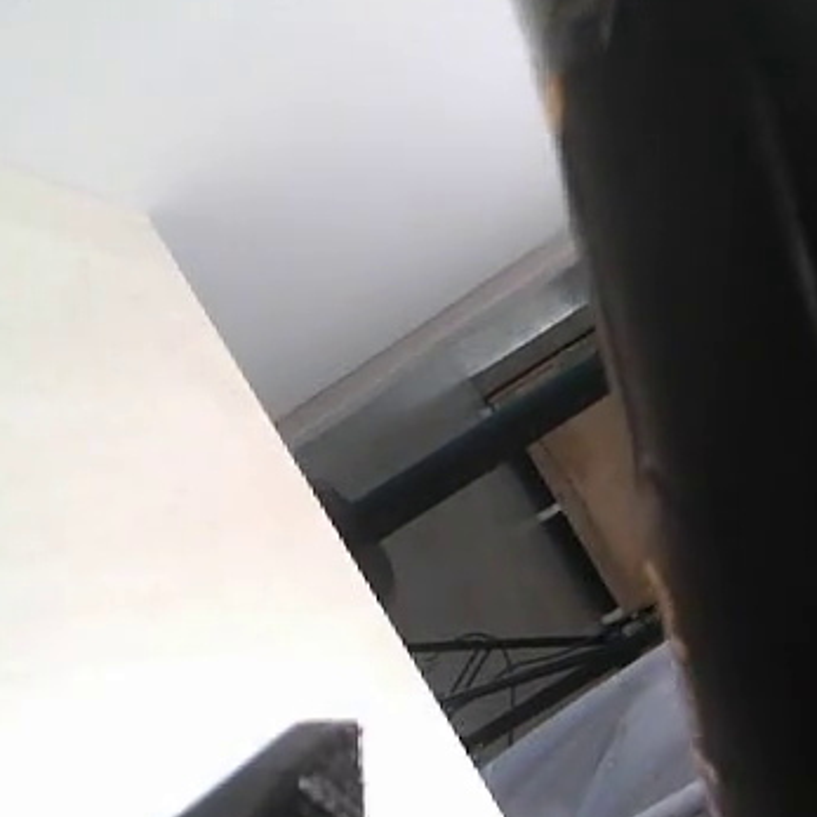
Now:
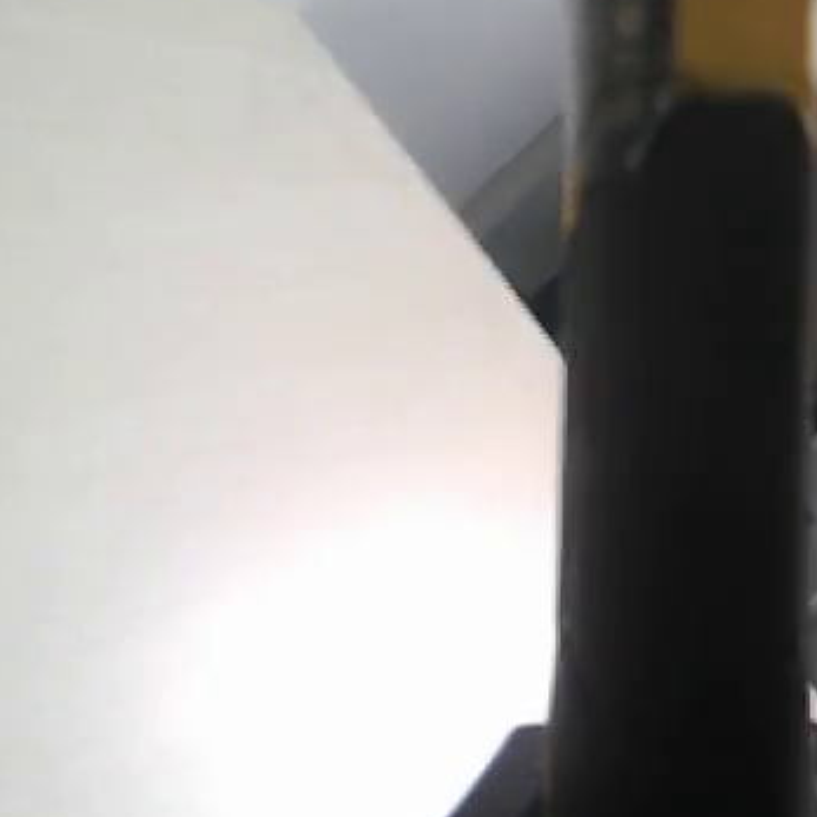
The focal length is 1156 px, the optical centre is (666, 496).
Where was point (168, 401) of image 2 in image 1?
out of view
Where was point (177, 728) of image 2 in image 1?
out of view
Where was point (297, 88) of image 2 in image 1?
[131, 285]
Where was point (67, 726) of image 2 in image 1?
out of view
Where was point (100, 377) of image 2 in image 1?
out of view
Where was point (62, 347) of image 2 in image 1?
out of view
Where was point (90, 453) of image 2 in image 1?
out of view
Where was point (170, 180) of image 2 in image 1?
out of view
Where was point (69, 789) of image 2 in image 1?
out of view
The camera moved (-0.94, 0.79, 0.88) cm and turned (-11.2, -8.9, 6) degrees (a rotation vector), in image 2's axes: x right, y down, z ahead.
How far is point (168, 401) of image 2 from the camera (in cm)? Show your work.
Same point in image 1: out of view, so can't triangulate
Estimated depth ≈ 45.5 cm
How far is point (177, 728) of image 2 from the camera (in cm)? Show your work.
Same point in image 1: out of view, so can't triangulate
Estimated depth ≈ 36.6 cm
